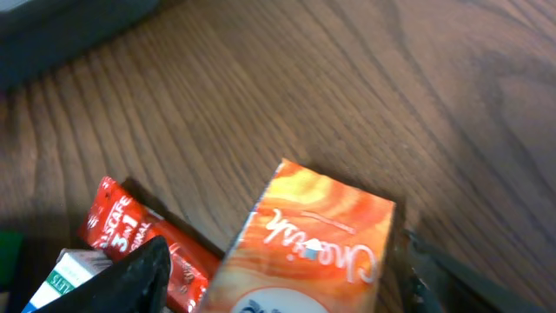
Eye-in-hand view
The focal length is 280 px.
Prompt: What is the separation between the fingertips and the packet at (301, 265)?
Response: 0.009 metres

